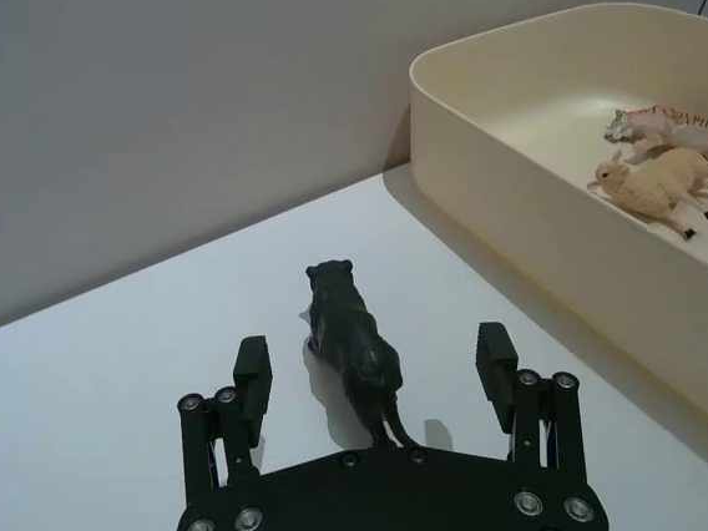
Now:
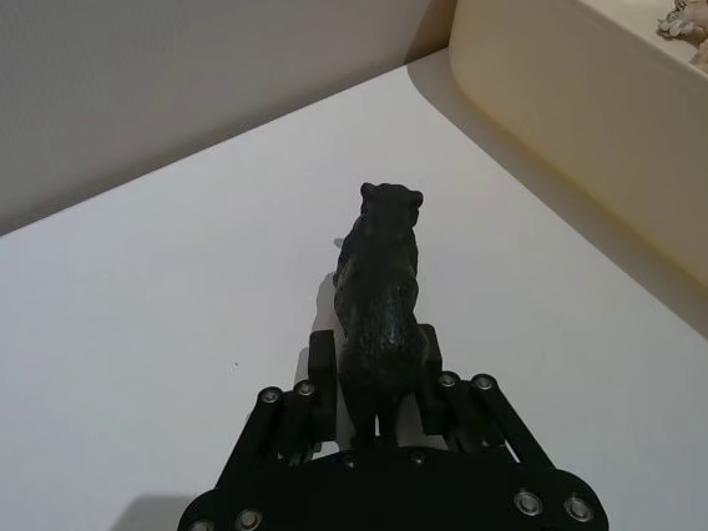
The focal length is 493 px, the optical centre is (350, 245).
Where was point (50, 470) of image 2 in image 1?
[74, 446]
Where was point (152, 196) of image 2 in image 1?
[172, 271]
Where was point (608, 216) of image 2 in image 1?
[532, 284]
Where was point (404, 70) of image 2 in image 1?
[380, 177]
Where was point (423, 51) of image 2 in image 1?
[397, 162]
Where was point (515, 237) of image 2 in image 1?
[449, 301]
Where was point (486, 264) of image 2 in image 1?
[421, 322]
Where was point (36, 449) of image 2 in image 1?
[68, 432]
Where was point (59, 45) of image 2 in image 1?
[112, 172]
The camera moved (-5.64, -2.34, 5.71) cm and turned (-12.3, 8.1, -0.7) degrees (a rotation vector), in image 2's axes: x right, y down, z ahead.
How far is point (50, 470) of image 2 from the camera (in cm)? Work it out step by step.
In image 1: (74, 446)
Lens distortion: small
With the camera's turn undone = (74, 446) rotated by (12.3, -8.1, 0.7) degrees = (-6, 340)
Parallax in y = 340 - 470 = -130 px
Pixels from centre = 340 - 245 = 95 px
Depth = (focal length * move down - pixels from centre * move ahead) / parallax = (493 * (-2.34) - 95 * 5.71) / (-130) = (-1153.62 - 542.45) / (-130) = -1696.07 / (-130) = 13.0 cm
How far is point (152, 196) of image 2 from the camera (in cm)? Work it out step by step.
In image 1: (172, 271)
Lens distortion: small
With the camera's turn undone = (172, 271) rotated by (12.3, -8.1, 0.7) degrees = (86, 160)
Parallax in x = 86 - 152 = -66 px
Pixels from centre = 86 - 350 = -264 px
Depth = (focal length * move right - pixels from centre * move ahead) / parallax = (493 * (-5.64) - (-264) * 5.71) / (-66) = (-2780.52 - (-1507.44)) / (-66) = -1273.08 / (-66) = 19.3 cm
